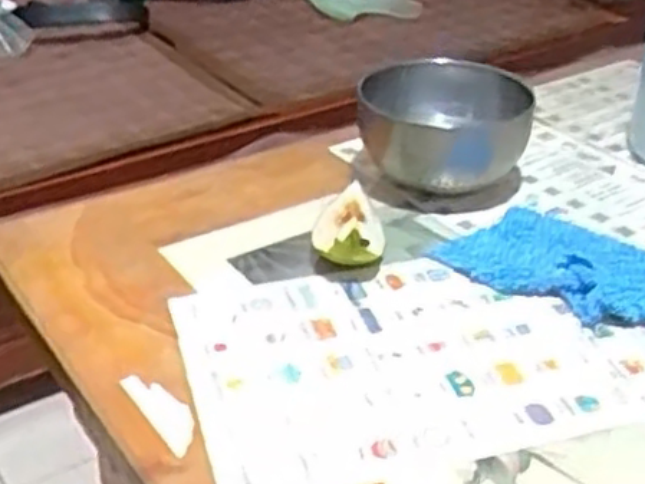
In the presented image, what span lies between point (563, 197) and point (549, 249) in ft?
0.40

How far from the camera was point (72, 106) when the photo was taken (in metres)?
1.29

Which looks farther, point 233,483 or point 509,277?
point 509,277

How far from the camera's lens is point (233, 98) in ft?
4.43

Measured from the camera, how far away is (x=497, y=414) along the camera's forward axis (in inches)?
22.62

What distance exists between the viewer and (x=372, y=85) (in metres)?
0.89

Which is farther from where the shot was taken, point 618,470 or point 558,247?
point 558,247

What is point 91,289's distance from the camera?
2.250 feet

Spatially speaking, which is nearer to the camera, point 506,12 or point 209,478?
point 209,478

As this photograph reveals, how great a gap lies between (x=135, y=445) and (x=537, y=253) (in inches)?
13.03

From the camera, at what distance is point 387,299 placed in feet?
2.21

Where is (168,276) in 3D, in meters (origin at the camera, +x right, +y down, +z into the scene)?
(-0.114, 0.026, 0.702)

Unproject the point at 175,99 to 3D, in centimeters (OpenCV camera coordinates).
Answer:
(-20.9, -20.3, 135.2)

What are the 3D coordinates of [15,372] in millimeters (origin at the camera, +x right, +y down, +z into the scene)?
(-385, 164, 1196)

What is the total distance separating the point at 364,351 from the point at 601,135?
43.0 centimetres

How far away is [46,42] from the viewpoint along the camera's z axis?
150.8 cm

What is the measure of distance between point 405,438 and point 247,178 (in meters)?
0.34

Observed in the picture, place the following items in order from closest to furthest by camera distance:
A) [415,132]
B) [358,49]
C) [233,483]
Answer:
[233,483], [415,132], [358,49]

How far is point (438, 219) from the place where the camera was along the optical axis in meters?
0.78

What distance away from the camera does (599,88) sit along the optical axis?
3.304ft

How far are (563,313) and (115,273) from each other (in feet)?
1.07

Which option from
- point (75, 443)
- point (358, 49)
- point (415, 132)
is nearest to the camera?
point (415, 132)

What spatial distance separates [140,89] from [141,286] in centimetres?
78.7
